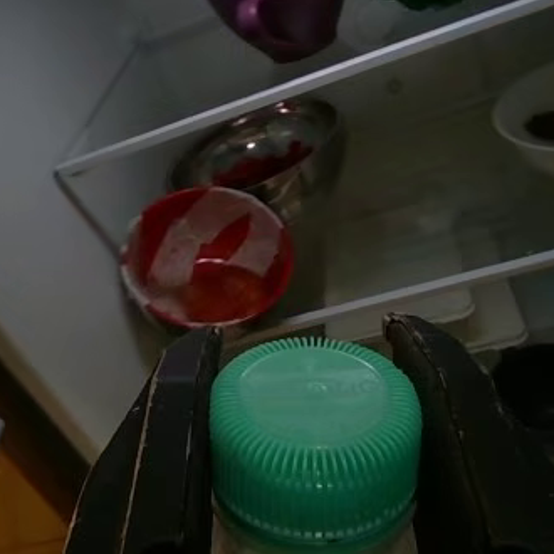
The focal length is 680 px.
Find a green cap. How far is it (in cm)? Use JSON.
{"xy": [316, 417], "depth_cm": 8.0}
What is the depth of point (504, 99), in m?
0.515
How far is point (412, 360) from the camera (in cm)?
9.3
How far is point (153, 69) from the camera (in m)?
0.624
